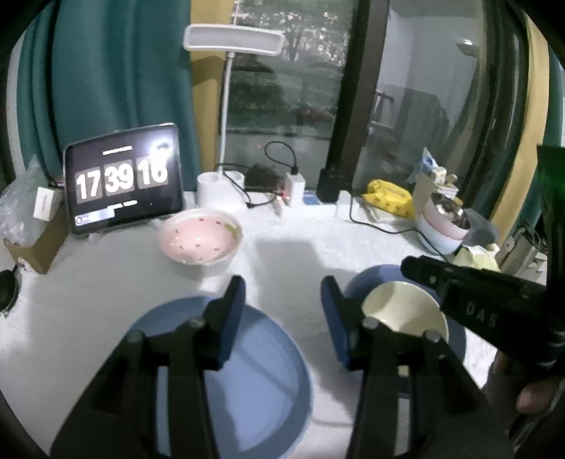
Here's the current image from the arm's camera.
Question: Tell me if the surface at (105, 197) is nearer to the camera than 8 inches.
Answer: No

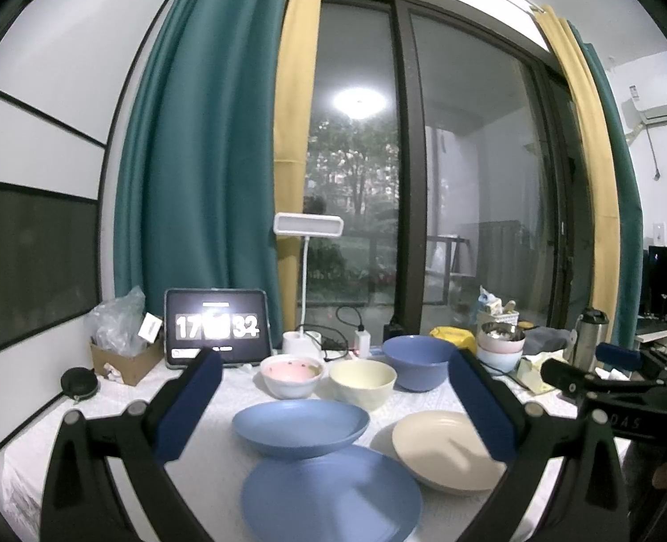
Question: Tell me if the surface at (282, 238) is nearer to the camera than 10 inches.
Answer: No

